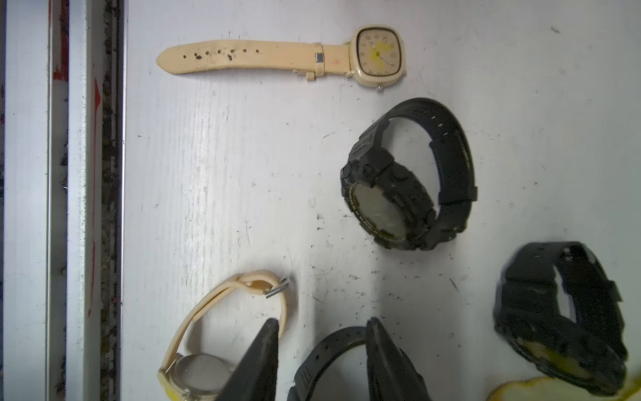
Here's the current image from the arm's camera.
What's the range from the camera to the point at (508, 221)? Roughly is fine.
Looks like 7 inches.
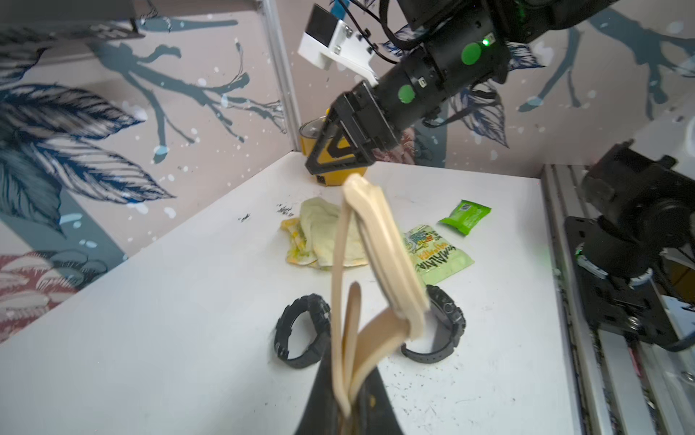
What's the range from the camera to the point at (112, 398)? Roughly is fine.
Looks like 11 inches.
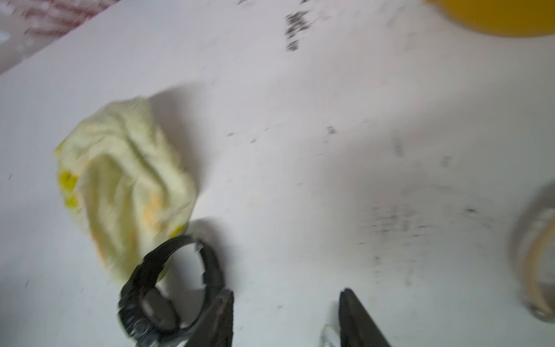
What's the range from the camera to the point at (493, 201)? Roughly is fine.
Looks like 6 inches.
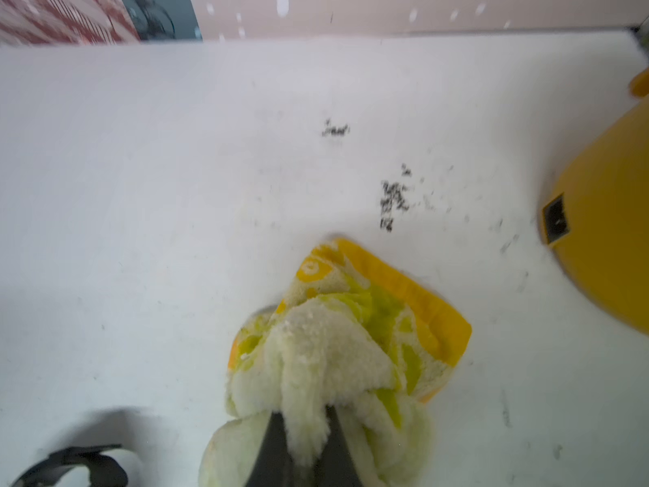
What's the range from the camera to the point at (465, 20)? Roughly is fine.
Looks like 14 inches.
